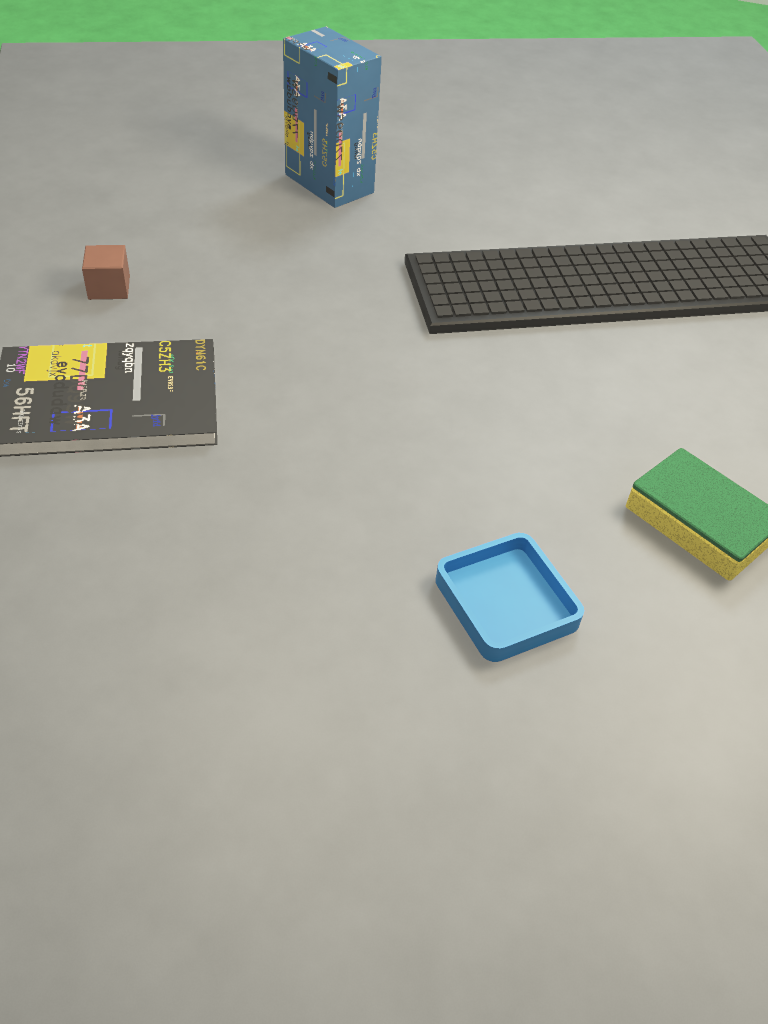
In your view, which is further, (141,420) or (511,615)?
(141,420)

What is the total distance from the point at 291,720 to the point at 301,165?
732 mm

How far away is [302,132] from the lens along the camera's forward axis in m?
1.114

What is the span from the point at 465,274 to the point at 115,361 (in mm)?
379

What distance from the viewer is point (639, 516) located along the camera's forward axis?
32.36 inches

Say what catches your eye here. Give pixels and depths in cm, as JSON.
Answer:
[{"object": "book", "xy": [107, 397], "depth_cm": 86.5}, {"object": "sponge", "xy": [702, 512], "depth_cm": 79.0}]

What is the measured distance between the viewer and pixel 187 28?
9.624ft

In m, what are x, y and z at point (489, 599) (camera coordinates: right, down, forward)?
(0.082, 0.068, 0.752)

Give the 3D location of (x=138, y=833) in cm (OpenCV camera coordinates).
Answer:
(-15.6, 20.5, 61.2)

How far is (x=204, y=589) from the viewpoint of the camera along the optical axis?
29.35 inches

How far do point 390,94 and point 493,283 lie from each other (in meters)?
0.487

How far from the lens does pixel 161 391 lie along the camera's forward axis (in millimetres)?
875

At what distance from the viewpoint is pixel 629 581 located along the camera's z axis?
0.776 meters

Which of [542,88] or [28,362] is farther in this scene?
[542,88]

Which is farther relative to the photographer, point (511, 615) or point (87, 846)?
point (511, 615)

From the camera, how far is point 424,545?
0.789 metres

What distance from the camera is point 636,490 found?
810mm

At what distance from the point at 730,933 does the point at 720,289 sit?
0.686 metres
